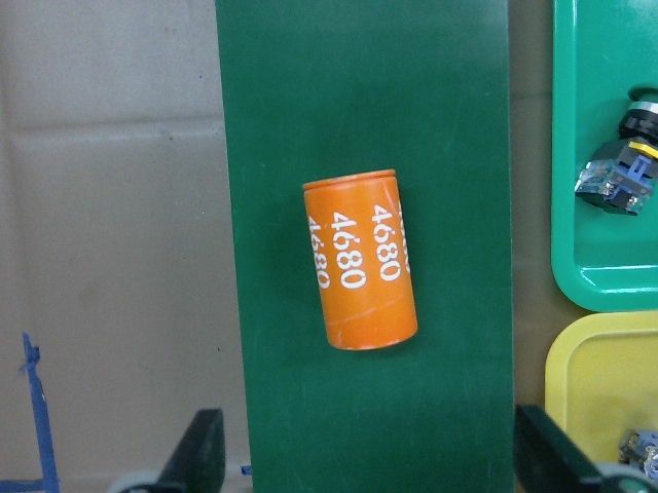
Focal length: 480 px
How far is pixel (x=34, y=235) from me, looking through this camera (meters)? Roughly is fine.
Depth: 0.32 m.
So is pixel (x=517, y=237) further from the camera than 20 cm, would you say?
yes
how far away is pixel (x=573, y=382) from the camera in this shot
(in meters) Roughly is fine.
The depth is 0.34 m.
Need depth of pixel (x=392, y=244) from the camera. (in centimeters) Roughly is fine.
Maybe 23 cm.
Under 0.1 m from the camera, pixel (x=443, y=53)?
no
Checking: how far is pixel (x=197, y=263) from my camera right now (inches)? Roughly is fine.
It's about 13 in away.
